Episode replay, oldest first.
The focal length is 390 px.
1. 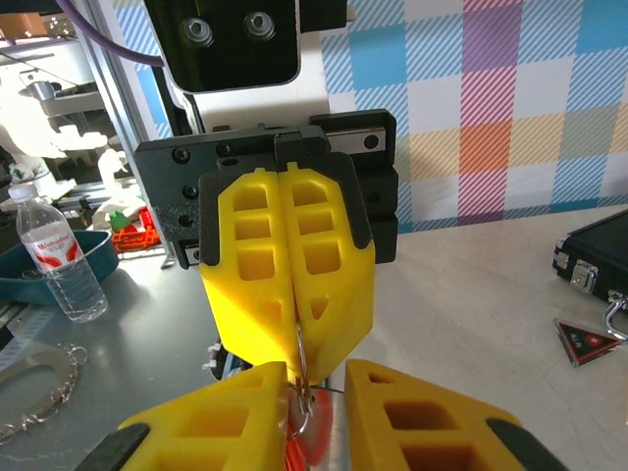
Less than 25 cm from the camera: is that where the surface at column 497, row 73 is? no
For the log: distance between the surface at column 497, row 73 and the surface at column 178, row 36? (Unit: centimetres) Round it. about 64 cm
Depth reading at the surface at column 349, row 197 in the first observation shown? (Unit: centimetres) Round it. about 12 cm
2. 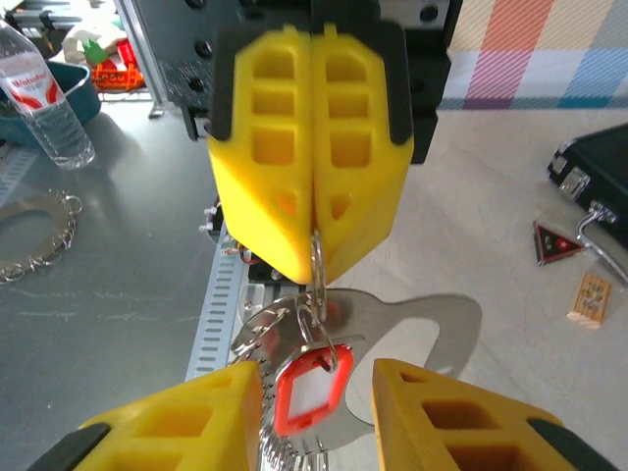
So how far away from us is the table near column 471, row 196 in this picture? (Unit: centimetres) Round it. about 54 cm
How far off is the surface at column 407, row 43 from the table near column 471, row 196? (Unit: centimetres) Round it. about 45 cm
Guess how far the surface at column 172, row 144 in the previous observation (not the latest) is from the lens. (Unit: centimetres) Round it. about 14 cm
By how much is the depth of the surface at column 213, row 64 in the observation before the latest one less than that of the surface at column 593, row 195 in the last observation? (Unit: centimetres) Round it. 36 cm
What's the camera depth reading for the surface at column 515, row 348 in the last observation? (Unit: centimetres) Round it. about 40 cm
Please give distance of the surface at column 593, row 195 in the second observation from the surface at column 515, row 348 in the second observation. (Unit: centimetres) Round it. about 23 cm
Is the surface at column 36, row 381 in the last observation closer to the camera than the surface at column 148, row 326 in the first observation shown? yes
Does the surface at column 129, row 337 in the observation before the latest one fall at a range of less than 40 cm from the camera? no
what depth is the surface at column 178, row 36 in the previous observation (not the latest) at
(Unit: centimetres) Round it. about 12 cm
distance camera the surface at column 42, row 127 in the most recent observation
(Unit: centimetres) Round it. about 54 cm
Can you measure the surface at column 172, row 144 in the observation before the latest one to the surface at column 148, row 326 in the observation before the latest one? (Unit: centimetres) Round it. about 52 cm
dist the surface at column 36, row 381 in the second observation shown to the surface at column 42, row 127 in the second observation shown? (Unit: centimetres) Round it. about 35 cm
